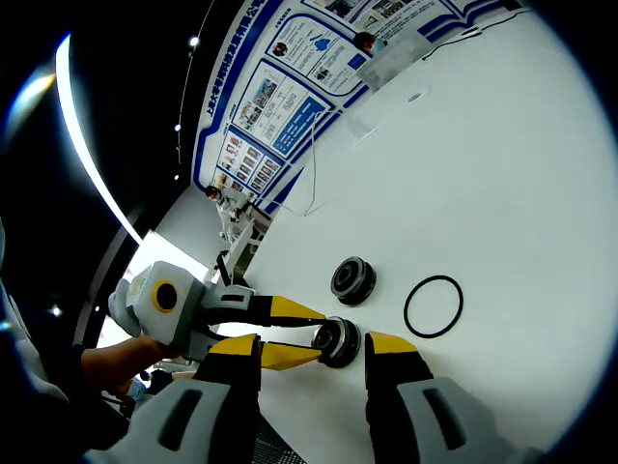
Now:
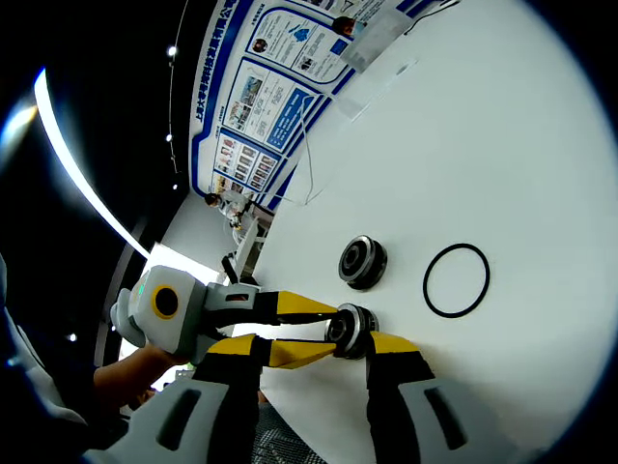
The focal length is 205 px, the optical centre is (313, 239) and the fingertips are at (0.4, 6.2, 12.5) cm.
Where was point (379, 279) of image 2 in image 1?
[367, 298]
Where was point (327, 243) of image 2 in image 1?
[322, 257]
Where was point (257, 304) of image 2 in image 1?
[251, 305]
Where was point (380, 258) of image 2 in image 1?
[370, 279]
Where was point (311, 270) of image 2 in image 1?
[303, 279]
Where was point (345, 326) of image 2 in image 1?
[331, 336]
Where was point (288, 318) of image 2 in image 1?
[279, 321]
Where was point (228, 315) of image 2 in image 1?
[222, 314]
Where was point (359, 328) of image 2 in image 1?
[343, 339]
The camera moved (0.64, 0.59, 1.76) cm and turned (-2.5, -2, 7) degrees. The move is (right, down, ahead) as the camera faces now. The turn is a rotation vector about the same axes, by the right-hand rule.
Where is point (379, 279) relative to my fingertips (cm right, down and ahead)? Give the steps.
Match in image 1: (367, 298)
Lens distortion: small
With the camera's turn undone = (367, 298) rotated by (2.5, 2, -7) degrees = (380, 282)
Shift in y = 282 - 279 = 3 px, too small to triangulate
Depth by eye ≈ 15.4 cm
Right of the camera ≈ 5.3 cm
Down from the camera ≈ 3.2 cm
Offset = (right, down, depth) - fingertips = (5.3, 3.2, 15.4) - (0.4, 6.2, 12.5) = (4.9, -3.0, 2.9) cm
If I closed now, would that point be between the fingertips? no
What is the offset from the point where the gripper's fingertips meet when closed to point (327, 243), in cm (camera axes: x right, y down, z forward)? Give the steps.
Match in image 1: (322, 257)
Lens distortion: small
With the camera's turn undone = (322, 257) rotated by (2.5, 2, -7) degrees = (331, 246)
Shift in x = 331 - 327 = 4 px, too small to triangulate
Depth by eye ≈ 27.3 cm
Right of the camera = (x - centre x) * depth / focal length = (327 - 313) * 27.3 / 205 = 1.9 cm
Down from the camera = (y - centre y) * depth / focal length = (243 - 239) * 27.3 / 205 = 0.5 cm
Offset = (right, down, depth) - fingertips = (1.9, 0.5, 27.3) - (0.4, 6.2, 12.5) = (1.5, -5.7, 14.8) cm
If I closed now, would that point be between the fingertips? no
